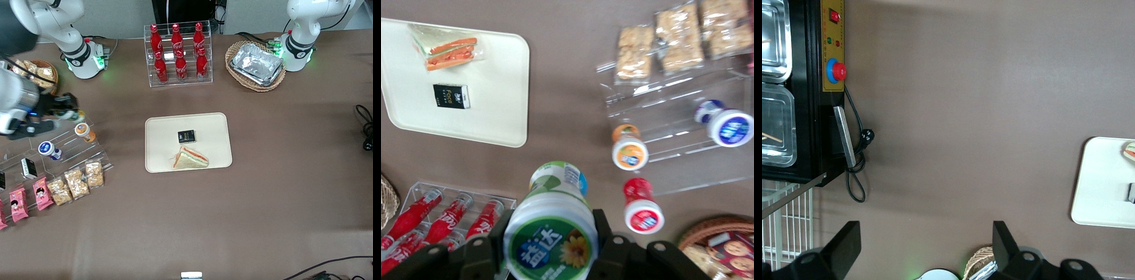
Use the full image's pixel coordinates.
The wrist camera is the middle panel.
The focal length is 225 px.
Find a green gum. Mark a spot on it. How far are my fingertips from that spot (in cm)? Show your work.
Where the fingertips would meet: at (556, 217), depth: about 15.5 cm
Green gum: at (553, 230), depth: about 12.1 cm
Ahead = object depth - fingertip depth = 12.1 - 15.5 = -3.4 cm
Right of the fingertips: about 0.1 cm
Down from the fingertips: about -0.4 cm
Distance = sqrt(ahead^2 + right^2 + down^2) = sqrt((-3.4)^2 + 0.1^2 + (-0.4)^2) = 3.4 cm
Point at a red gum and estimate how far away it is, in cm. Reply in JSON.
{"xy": [641, 207], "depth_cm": 33.3}
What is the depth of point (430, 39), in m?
0.435
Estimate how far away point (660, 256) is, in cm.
9.2
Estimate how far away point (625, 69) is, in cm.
42.2
